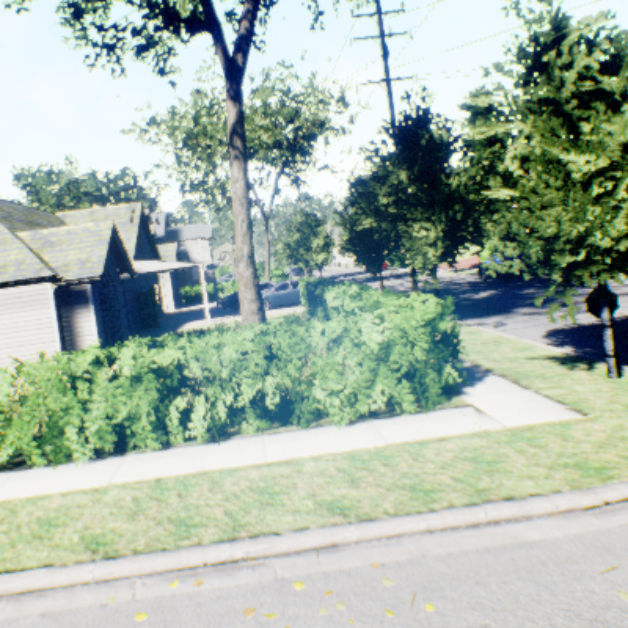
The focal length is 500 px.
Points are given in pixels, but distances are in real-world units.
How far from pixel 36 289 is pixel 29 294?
0.32 meters

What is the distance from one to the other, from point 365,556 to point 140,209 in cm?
2907

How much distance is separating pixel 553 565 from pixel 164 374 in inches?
250

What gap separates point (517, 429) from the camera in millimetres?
7559

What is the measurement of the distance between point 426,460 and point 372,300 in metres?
4.70

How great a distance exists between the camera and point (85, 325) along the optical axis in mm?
17262

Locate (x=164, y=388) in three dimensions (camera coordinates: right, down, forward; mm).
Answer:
(-2716, 1310, 8901)

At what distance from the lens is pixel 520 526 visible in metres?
5.38

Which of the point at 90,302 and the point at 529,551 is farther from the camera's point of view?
the point at 90,302

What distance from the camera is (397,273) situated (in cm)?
5166

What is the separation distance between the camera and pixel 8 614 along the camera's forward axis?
4634mm

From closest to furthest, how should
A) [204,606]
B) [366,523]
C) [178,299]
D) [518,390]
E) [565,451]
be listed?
[204,606], [366,523], [565,451], [518,390], [178,299]

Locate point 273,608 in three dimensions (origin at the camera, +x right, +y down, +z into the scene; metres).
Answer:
(-0.37, 2.46, 4.46)

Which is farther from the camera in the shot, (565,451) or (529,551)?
(565,451)

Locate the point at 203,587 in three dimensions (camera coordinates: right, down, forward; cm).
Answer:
(-105, 252, 481)

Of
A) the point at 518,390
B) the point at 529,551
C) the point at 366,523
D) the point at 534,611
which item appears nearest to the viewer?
the point at 534,611

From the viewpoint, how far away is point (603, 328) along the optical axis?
9.36 meters

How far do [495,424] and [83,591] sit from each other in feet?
18.9

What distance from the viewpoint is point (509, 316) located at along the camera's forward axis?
17.9 meters

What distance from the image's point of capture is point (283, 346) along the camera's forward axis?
8229 mm

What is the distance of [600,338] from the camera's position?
13.1 m

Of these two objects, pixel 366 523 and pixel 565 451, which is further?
pixel 565 451

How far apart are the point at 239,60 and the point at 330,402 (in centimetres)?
1068
